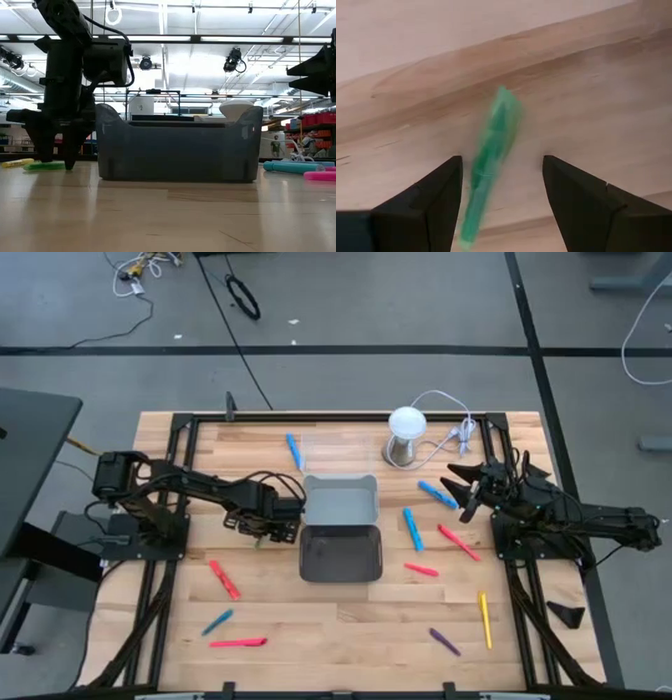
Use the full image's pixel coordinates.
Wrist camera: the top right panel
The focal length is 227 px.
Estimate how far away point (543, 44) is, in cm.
9.4
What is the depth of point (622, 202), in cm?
6.2
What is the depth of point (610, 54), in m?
0.10
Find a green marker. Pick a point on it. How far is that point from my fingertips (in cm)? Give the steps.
Where the fingertips would meet: pixel (505, 167), depth: about 11.0 cm
Green marker: pixel (489, 161), depth: about 11.1 cm
Ahead = object depth - fingertip depth = 11.1 - 11.0 = 0.1 cm
Right of the fingertips: about -0.7 cm
Down from the fingertips: about -0.3 cm
Distance = sqrt(ahead^2 + right^2 + down^2) = sqrt(0.1^2 + (-0.7)^2 + (-0.3)^2) = 0.8 cm
